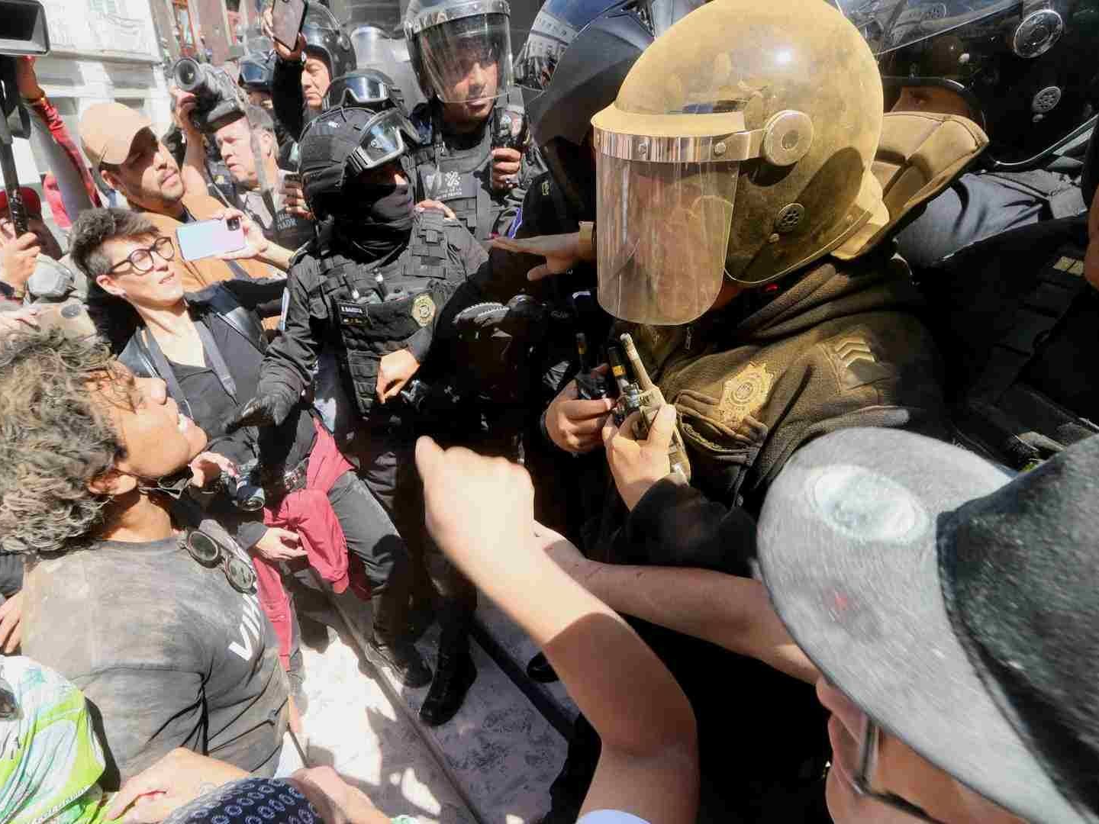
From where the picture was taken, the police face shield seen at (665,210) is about 0.79 meters away.
